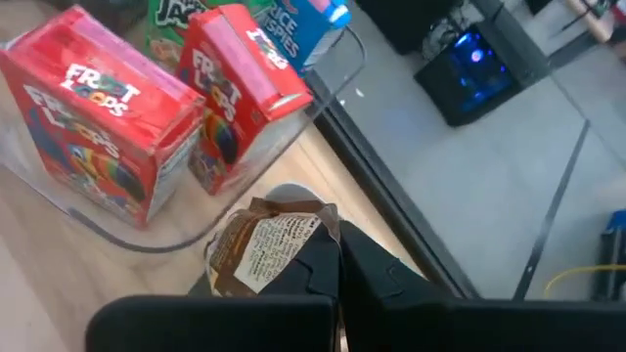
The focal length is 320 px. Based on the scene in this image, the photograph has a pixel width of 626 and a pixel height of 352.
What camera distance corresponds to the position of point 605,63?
4984 millimetres

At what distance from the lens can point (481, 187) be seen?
2163mm

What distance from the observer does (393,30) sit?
7.459ft

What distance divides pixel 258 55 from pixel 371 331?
160 millimetres

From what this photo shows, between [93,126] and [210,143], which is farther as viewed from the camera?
[210,143]

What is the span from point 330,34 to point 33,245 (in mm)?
253

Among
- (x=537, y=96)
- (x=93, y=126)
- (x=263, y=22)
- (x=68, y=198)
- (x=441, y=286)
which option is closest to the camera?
(x=93, y=126)

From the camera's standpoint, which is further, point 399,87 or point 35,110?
point 399,87

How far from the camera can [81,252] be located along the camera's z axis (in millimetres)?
211

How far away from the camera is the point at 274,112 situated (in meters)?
0.18

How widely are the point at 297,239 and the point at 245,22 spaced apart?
0.445ft

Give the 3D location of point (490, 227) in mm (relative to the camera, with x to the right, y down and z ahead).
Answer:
(1153, 318, 2026)

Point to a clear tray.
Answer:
[147,240]

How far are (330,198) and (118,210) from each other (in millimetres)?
191

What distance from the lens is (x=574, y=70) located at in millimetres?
4124

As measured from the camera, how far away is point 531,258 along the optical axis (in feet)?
6.93

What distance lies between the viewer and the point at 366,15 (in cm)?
234.0

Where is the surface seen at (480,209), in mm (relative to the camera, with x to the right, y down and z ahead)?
(1106, 208, 2057)
